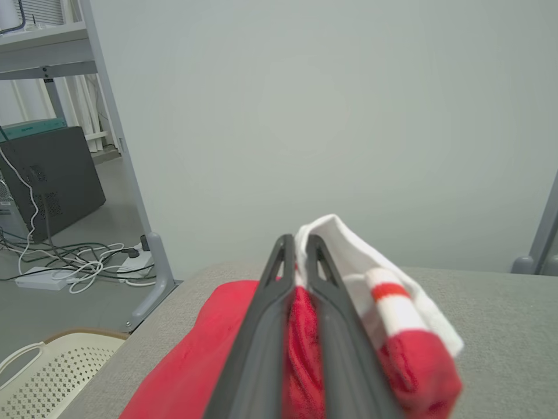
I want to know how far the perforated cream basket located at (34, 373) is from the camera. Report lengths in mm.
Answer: 601 millimetres
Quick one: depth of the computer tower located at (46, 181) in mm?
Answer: 1388 millimetres
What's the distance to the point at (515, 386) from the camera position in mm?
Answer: 204 millimetres
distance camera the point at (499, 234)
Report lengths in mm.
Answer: 585 millimetres
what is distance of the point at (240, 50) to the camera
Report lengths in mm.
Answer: 593 millimetres
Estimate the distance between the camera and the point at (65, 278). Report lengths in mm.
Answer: 1100 millimetres
